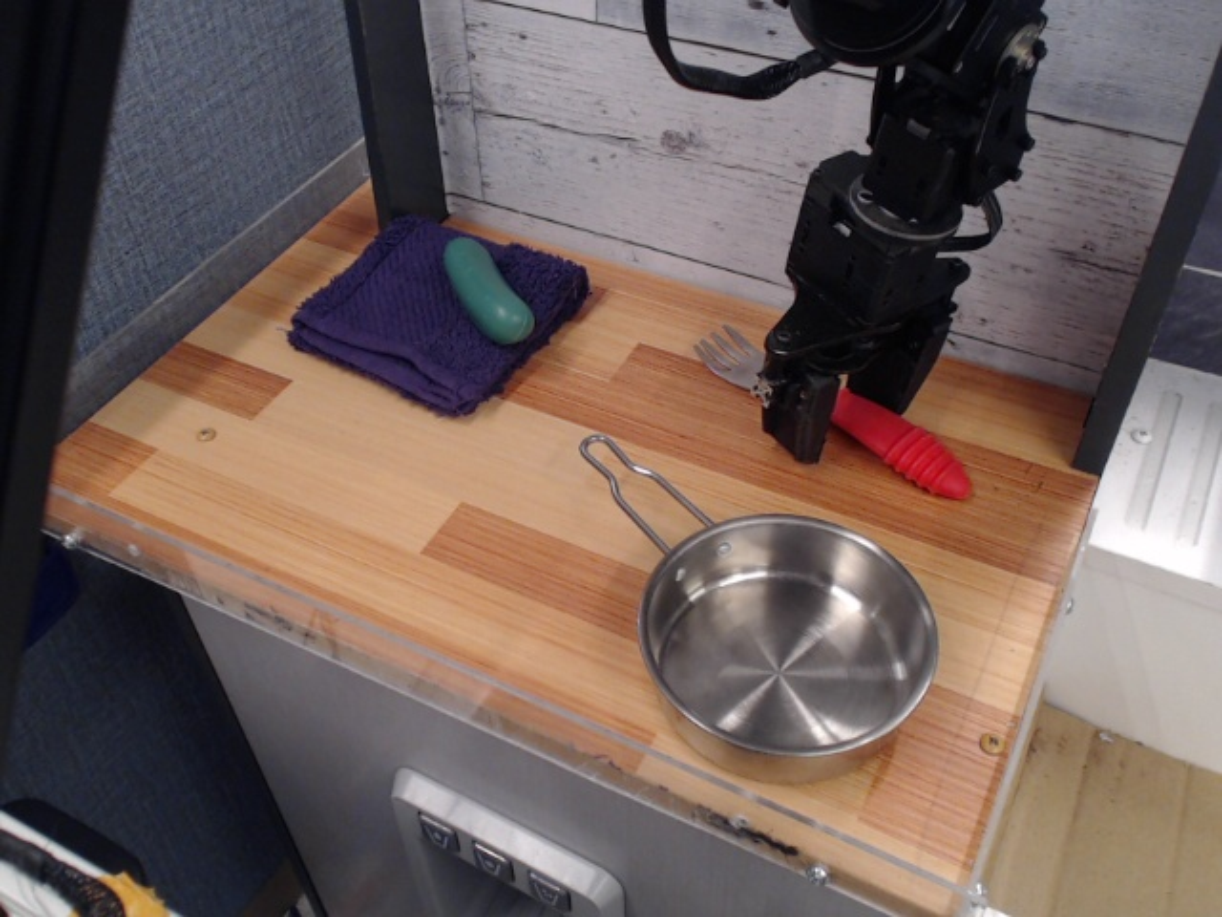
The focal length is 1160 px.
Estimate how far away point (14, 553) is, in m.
0.158
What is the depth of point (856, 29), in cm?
30.0
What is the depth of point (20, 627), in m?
0.164
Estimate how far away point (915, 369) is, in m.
0.473
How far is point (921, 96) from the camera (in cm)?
39.3
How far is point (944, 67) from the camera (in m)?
0.337
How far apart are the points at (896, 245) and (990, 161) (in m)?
0.041
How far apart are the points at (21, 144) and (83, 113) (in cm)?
0.8
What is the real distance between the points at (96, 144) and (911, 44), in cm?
22.0
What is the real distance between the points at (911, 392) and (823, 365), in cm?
6.7
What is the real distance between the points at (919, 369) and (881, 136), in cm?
11.3
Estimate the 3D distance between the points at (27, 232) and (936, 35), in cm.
23.2
